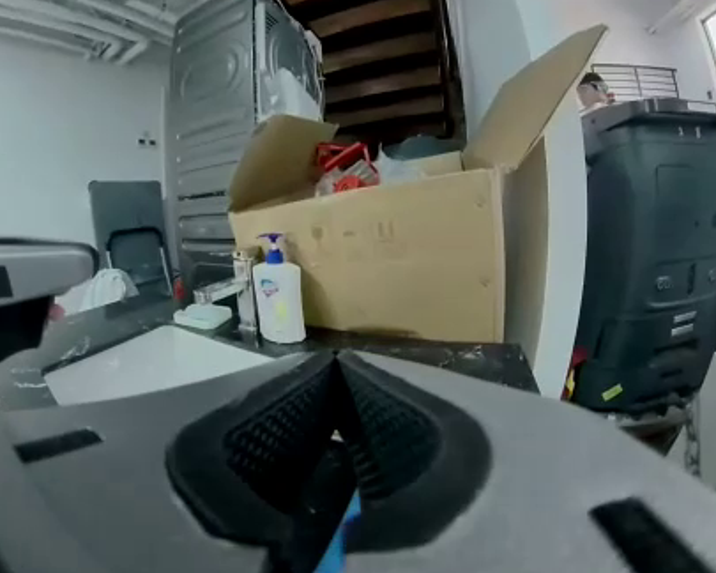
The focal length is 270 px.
Does the spot at pixel column 432, row 333 sit beyond the 800 millimetres mark from the camera? Answer in JSON.
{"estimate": false}

Which one is more in the foreground, the spot at pixel column 568, row 259 or the spot at pixel column 211, row 368? Answer in JSON.
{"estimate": "spot at pixel column 211, row 368"}

At what distance from the camera does the spot at pixel column 167, row 105 appear, in mm? Answer in JSON.
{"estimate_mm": 1826}

In this image, which is closer: the spot at pixel column 418, row 181 or the spot at pixel column 126, row 308? Answer in JSON.
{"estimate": "spot at pixel column 418, row 181"}

What is the distance between the camera and the spot at pixel column 211, row 255, in mm? Answer in JSON.
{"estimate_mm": 918}

Taking depth into account, what's the distance between the spot at pixel column 432, row 333 and the spot at pixel column 126, row 308, in mm? Answer in JSON.
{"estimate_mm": 759}

